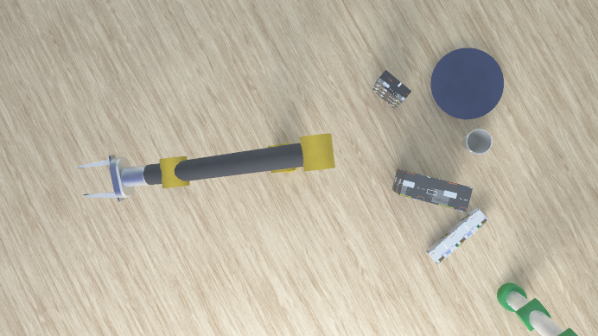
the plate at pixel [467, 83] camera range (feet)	4.6
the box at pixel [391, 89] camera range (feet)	4.2
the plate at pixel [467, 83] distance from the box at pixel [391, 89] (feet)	0.9
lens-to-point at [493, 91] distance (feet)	4.6
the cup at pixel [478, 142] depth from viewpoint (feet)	4.7
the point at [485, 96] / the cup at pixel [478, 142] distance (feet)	0.4
